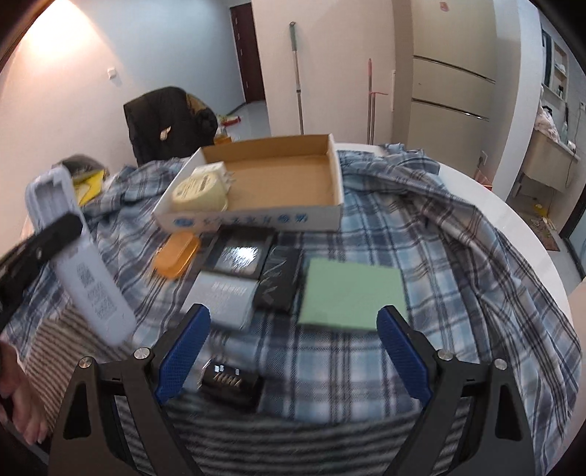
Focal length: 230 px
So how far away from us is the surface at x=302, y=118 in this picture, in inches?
60.1 inches
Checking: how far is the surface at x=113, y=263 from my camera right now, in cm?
25.4 centimeters
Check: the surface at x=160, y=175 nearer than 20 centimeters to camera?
No
